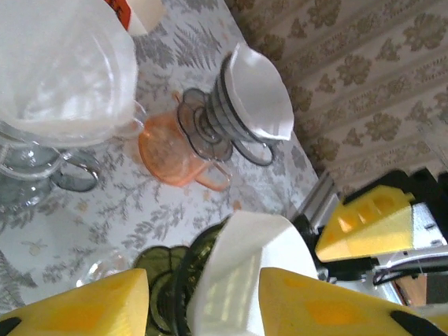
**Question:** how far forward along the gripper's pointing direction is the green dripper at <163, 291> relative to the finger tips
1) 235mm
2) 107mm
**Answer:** 2

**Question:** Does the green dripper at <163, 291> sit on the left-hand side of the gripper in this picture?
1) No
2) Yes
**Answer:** 2

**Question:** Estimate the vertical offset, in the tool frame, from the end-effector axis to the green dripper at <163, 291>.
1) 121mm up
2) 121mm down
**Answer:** 2

